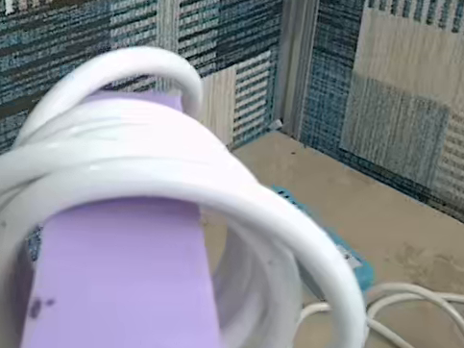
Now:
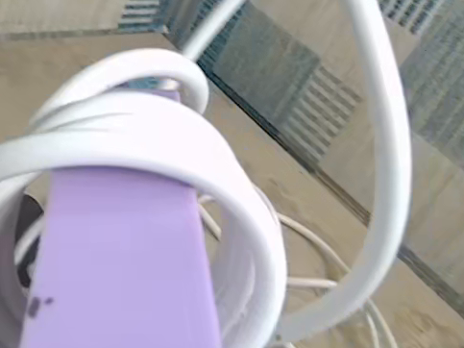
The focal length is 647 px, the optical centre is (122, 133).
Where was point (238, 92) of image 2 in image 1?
[373, 161]
